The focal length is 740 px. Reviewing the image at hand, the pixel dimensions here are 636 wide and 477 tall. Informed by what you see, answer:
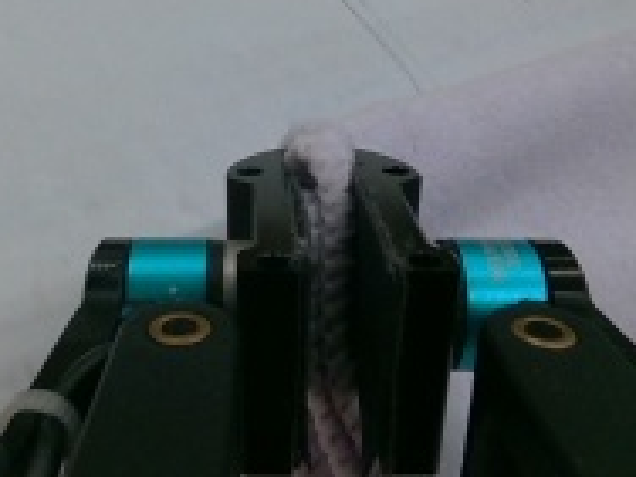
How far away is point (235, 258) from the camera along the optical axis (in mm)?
83

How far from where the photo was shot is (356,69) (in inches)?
7.78

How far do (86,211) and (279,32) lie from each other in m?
0.080

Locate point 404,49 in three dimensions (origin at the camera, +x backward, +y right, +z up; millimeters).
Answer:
(-207, 24, 54)

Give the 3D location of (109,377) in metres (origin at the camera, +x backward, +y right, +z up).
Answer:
(-0.063, -0.018, -0.012)

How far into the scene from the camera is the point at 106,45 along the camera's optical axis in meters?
0.181

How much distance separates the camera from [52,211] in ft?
0.492

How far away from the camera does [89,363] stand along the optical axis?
0.073 meters

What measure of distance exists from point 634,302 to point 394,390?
0.113 meters

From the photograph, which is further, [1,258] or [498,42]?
[498,42]

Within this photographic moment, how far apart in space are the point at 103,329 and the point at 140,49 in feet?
0.401

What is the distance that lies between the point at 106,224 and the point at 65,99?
3.7 cm

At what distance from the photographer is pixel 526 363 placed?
0.070 meters

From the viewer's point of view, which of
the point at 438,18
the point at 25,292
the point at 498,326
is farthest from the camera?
the point at 438,18

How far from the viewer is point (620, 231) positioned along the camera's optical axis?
189 millimetres

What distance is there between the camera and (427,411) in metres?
0.084

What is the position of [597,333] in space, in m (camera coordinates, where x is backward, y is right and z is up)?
(-0.074, 0.026, -0.009)

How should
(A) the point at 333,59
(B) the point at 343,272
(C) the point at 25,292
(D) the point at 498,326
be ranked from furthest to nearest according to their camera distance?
1. (A) the point at 333,59
2. (C) the point at 25,292
3. (B) the point at 343,272
4. (D) the point at 498,326

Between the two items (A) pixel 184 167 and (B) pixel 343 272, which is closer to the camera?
(B) pixel 343 272

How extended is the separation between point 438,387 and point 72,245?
0.298ft

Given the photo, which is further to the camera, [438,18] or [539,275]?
[438,18]

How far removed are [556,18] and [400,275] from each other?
181 millimetres

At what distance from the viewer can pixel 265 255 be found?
0.262 ft
